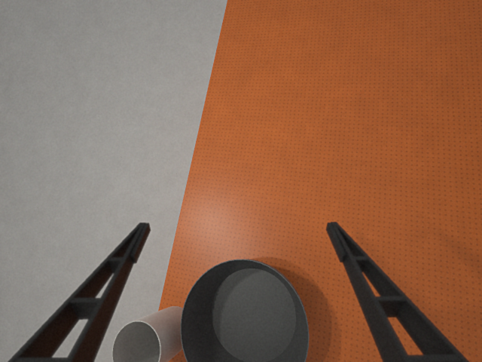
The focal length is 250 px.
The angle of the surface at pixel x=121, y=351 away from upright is 0°.
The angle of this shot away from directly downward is 20°.
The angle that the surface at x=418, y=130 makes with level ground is 0°.
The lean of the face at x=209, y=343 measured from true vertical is 19°.
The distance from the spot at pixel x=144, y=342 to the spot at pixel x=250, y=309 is 193 mm.
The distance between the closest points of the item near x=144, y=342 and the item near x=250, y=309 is 19 mm.
